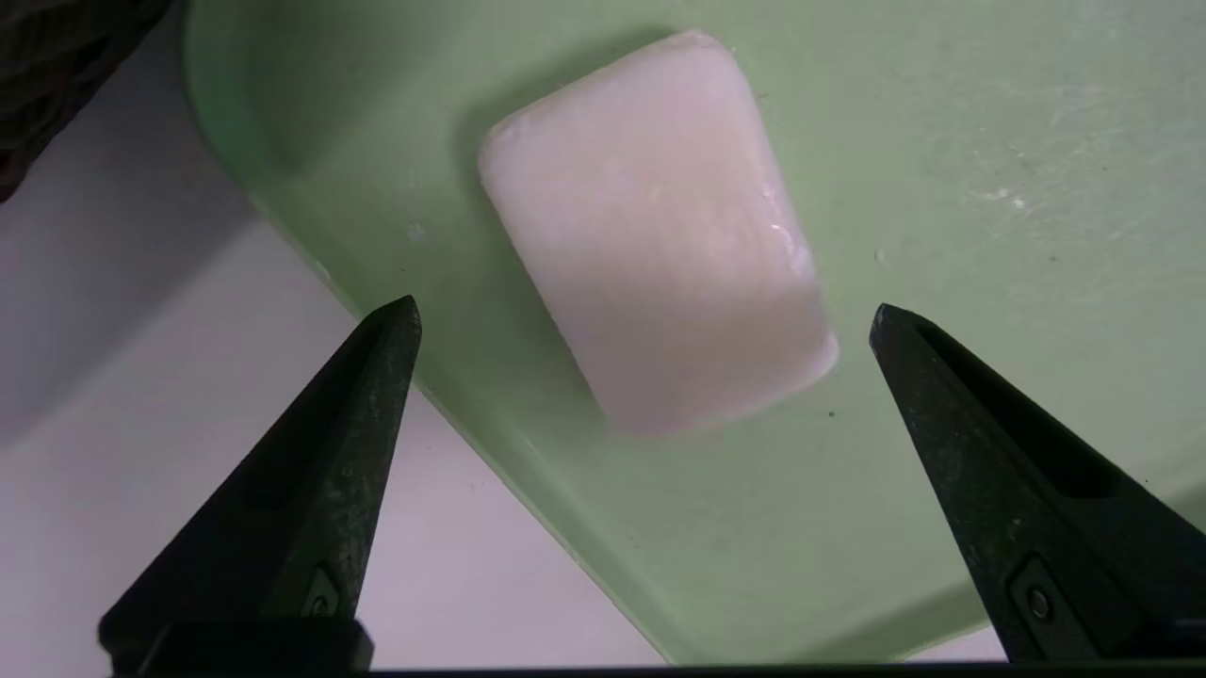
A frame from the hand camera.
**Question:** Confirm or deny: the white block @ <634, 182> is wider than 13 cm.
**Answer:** no

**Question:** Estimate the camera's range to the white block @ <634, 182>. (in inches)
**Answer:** About 4.9 in from the camera.

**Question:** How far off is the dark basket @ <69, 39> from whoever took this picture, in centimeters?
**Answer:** The depth is 11.6 cm.

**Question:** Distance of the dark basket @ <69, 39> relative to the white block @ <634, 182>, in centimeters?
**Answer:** Roughly 11.3 cm in a straight line.

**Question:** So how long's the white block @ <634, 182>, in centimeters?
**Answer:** About 8.4 cm.

